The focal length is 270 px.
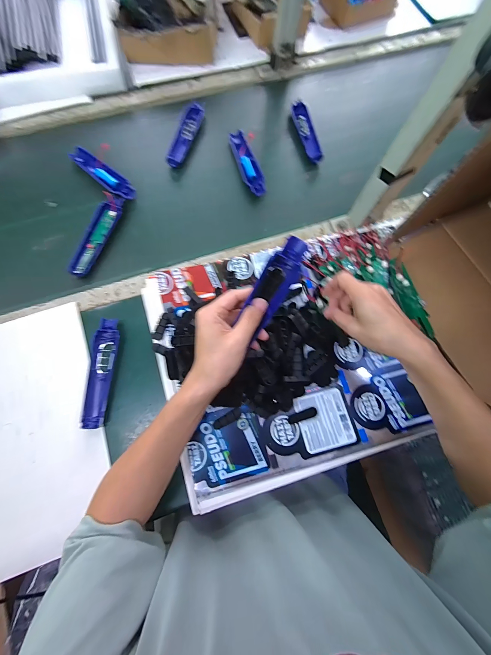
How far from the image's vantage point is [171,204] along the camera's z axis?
558 mm

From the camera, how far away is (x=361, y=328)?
346mm

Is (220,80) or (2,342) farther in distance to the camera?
(220,80)

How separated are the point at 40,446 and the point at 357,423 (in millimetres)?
493

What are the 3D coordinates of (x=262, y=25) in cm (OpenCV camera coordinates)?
(3.7, -67.9, 60.1)

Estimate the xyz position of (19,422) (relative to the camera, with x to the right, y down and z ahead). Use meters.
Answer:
(-0.352, 0.149, 0.417)

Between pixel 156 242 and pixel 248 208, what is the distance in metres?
0.204

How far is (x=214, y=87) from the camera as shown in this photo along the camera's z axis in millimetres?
634

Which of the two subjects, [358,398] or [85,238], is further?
[85,238]

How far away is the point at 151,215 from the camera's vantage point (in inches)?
21.29

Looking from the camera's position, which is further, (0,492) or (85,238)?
(85,238)

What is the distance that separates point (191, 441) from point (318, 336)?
0.259 m

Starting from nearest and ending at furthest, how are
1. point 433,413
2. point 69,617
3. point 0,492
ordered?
point 69,617, point 433,413, point 0,492

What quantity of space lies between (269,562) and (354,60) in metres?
1.035

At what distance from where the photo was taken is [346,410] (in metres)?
0.428

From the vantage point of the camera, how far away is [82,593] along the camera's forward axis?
24.5cm

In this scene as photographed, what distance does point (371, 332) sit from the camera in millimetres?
338

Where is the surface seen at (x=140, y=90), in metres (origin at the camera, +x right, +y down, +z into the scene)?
(-0.242, -0.545, 0.615)

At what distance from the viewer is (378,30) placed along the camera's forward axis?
721 millimetres

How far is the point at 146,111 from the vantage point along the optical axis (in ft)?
2.120

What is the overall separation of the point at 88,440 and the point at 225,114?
72.5 cm

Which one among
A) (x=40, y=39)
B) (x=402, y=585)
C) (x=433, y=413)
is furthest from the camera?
(x=40, y=39)

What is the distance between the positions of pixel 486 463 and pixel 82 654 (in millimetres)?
420
